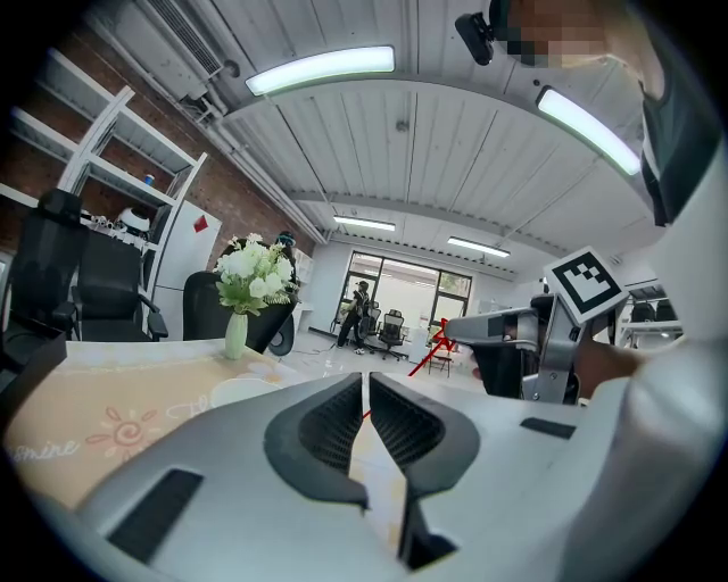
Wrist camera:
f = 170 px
Please report the distance between the lens and the spot at pixel (207, 255). (Unit: m) No need to be exact. Number only.
1.5

Who's closer to the camera, the spot at pixel (406, 318) or the spot at pixel (370, 165)?
spot at pixel (370, 165)

Give me the depth of the spot at pixel (307, 325). (Unit: m) No need to be exact. Number only.
4.3

From the camera's point of view, is the spot at pixel (516, 247) or the spot at pixel (493, 186) farther away?
spot at pixel (516, 247)

What is the distance between the camera and the spot at pixel (266, 196) (m)? No need to be exact. Number only.
2.7

how far apart the spot at pixel (406, 318) and the spot at pixel (370, 165)
(Unit: m) No need to be exact. Number only.
3.4

How far is the spot at pixel (266, 196) away from the spot at pixel (493, 186) (m)? No need to be exact. Number only.
3.6

